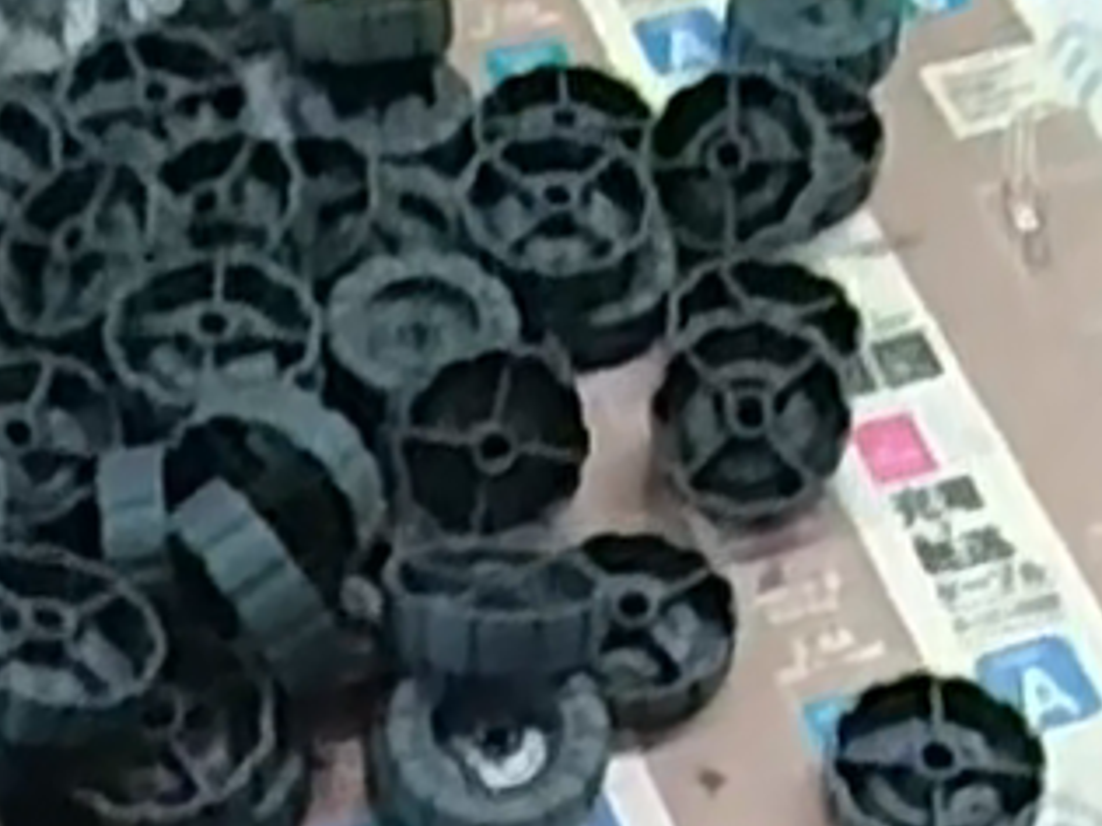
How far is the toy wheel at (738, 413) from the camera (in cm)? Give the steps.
Edge pixels: (750, 320), (750, 532)
Physical size ≈ 4.1 cm
Size in pixels = 532 - 320 = 212 px
Focal length ≈ 2610 px
Distance from the camera = focal length * physical size / size in pixels = 2610 * 4.1 / 212 = 50.5 cm
